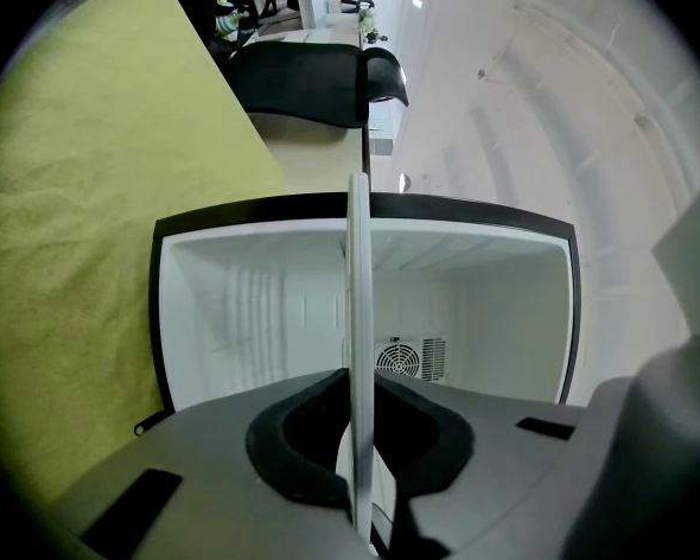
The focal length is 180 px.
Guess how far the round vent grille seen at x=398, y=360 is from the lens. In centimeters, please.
29.6cm
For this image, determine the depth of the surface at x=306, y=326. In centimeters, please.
27.8cm
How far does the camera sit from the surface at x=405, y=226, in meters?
0.107m
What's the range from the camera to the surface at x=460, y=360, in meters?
0.289m
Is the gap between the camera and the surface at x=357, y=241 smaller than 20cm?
Yes
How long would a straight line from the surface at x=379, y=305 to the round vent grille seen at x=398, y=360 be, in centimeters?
10.5cm
